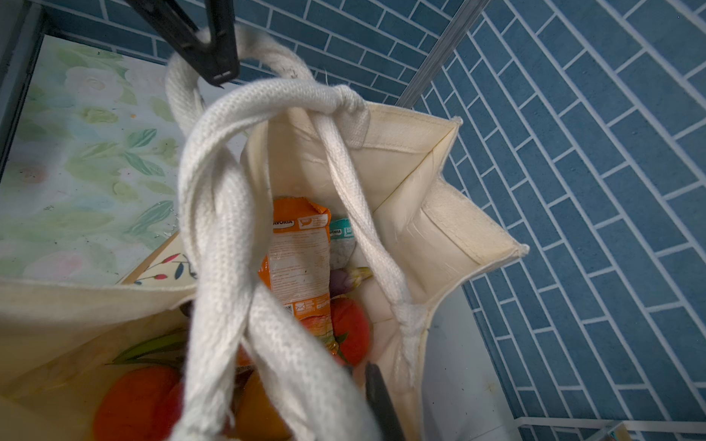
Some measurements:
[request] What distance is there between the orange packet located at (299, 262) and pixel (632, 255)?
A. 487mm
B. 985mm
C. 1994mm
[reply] A
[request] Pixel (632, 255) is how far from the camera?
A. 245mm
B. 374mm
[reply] B
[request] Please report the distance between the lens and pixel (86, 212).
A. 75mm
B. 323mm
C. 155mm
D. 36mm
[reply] B
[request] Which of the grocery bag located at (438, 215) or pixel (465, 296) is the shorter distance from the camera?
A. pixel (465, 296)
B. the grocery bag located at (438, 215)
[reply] B
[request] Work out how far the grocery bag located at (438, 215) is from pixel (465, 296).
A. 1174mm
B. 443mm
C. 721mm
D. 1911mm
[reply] B
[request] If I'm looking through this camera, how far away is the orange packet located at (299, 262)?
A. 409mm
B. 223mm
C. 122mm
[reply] B
